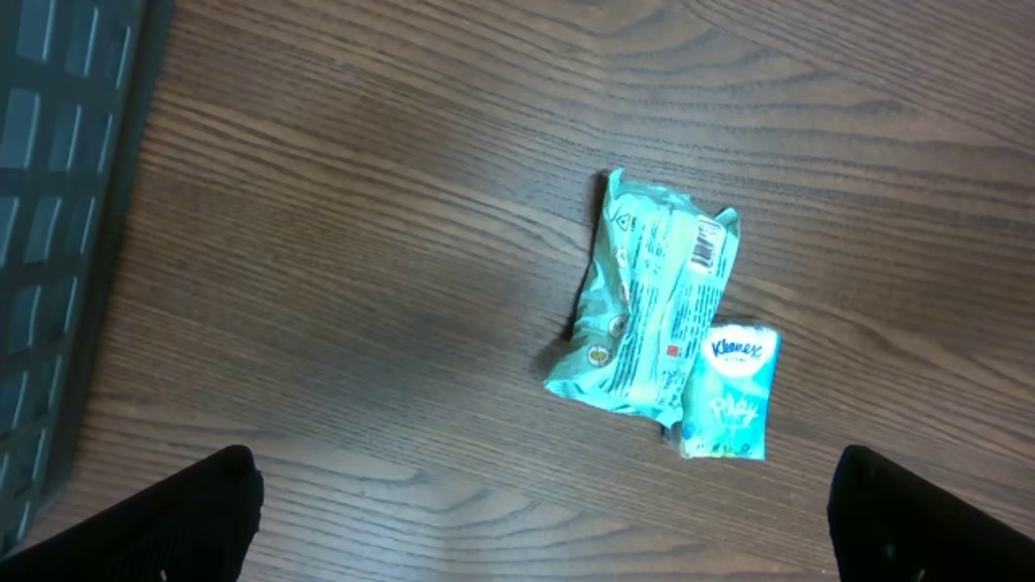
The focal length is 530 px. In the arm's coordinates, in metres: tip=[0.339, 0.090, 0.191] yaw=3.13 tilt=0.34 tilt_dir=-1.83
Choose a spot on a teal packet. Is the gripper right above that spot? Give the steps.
Teal packet: pixel (663, 244)
Going straight down, the gripper lands at: (487, 309)
Gap right in the image ≈ 0.090 m
Gap up in the image ≈ 0.037 m
Image right, in the arm's axes = (cos(yaw), sin(yaw)) = (cos(3.13), sin(3.13)) = (-1.000, 0.012)
Image up, in the arm's axes = (-sin(yaw), cos(yaw)) = (-0.012, -1.000)
Move = gap right · image right + gap up · image up = 0.090 · (-1.000, 0.012) + 0.037 · (-0.012, -1.000) = (-0.090, -0.036) m
Target = tip + move = (0.339, 0.090) + (-0.090, -0.036) = (0.249, 0.054) m
Length of the move = √((-0.090)² + (-0.036)²) = 0.097 m
Lined up (within 0.02 m)? 0.097 ≥ 0.02, so no
